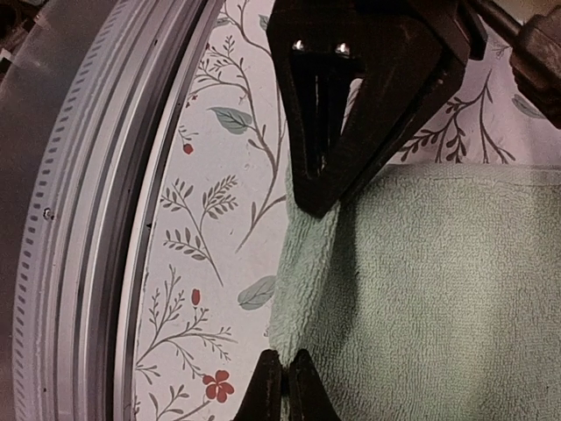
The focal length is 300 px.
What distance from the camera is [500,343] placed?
0.09m

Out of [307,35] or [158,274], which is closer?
[307,35]

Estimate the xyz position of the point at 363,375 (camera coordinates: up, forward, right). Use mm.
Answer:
(-69, 108, 34)

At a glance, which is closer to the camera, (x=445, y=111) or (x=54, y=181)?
(x=445, y=111)

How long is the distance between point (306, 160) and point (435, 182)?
0.197ft

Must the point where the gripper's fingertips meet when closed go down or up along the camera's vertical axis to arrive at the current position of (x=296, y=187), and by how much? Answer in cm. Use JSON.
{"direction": "up", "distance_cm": 6.1}

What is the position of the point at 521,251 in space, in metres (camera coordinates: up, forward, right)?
(-0.019, 0.101, 0.105)

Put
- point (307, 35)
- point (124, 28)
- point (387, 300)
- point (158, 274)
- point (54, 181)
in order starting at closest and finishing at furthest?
1. point (307, 35)
2. point (387, 300)
3. point (158, 274)
4. point (54, 181)
5. point (124, 28)

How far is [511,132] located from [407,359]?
0.412ft

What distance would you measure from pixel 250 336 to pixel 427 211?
0.330 ft

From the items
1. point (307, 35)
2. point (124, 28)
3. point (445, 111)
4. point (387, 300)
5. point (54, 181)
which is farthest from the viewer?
point (124, 28)

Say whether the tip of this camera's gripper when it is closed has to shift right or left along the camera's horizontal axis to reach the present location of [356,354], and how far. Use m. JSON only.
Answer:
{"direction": "right", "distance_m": 0.029}

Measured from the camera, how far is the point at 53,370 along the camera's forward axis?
16.7cm

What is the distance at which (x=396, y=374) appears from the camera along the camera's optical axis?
0.347 feet

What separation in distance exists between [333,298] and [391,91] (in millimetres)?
82

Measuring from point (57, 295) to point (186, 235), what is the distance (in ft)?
0.44

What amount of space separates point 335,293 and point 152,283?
0.346 ft

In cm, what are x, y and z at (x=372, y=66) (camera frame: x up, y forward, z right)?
(4.1, 7.6, 2.6)

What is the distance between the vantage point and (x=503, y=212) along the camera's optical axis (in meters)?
0.11

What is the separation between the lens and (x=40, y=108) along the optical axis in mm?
262

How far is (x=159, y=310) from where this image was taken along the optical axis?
154 millimetres

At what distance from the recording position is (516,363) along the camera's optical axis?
8.8 cm

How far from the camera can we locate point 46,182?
215mm

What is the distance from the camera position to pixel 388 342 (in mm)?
110

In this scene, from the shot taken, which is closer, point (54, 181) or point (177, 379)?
point (177, 379)

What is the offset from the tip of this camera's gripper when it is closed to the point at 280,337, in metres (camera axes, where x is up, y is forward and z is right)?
(0.004, 0.012, -0.002)

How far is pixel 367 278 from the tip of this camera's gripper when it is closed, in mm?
49
